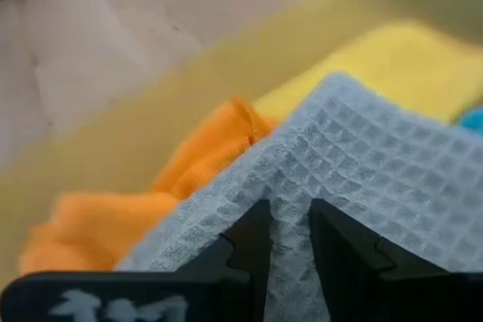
> The distance from the gripper fingertips to the grey towel seen at (378, 185) is what?
Around 3.8cm.
> Shift needed to aim at the orange towel seen at (106, 218), excluding any forward motion?
7.6cm left, then 1.2cm down.
> Along the line the hand is pointing, how far ahead of the fingertips does the orange towel seen at (106, 218) lie?
Around 1.2cm.
